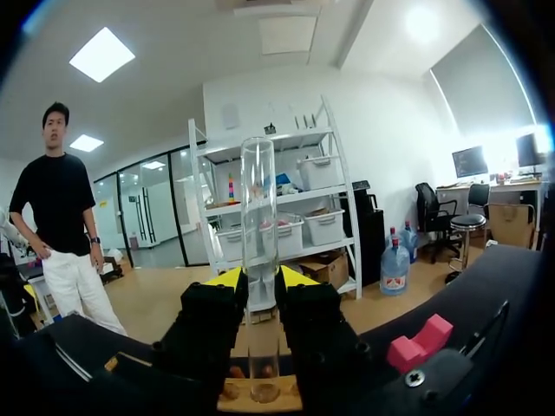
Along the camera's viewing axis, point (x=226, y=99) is 1818 mm out.
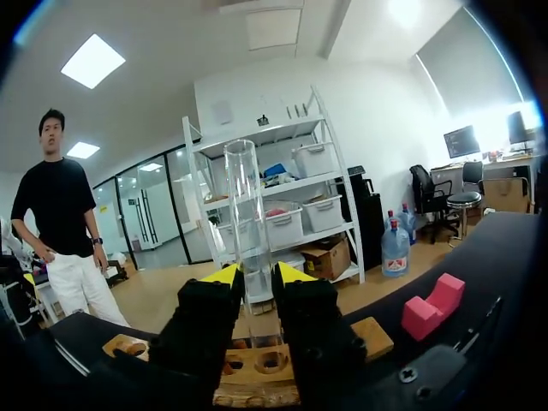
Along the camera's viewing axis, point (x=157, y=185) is 3277 mm out.
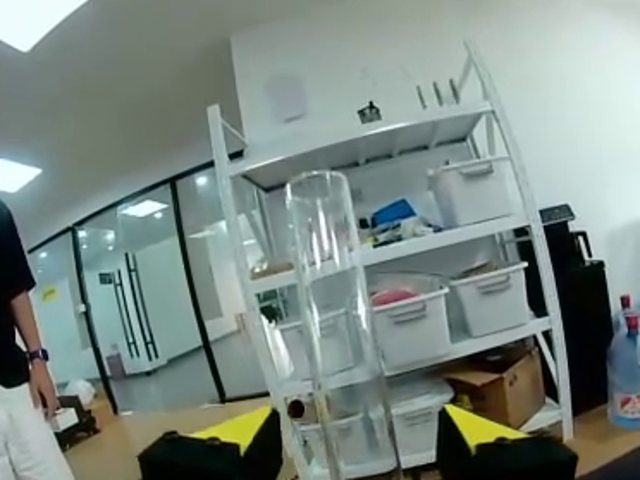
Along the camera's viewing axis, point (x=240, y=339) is 3294 mm out.
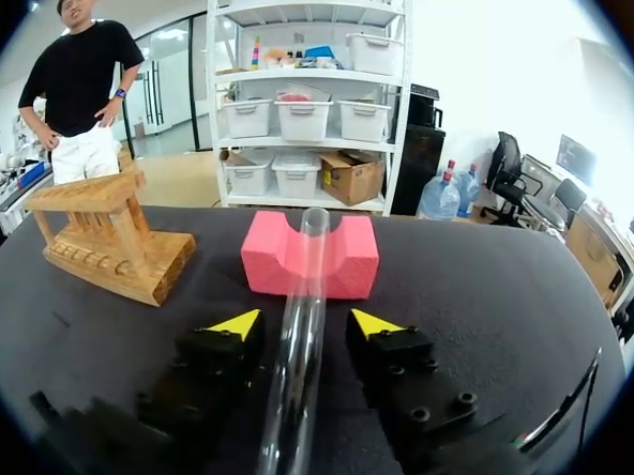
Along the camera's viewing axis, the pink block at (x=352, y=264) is 126 mm out.
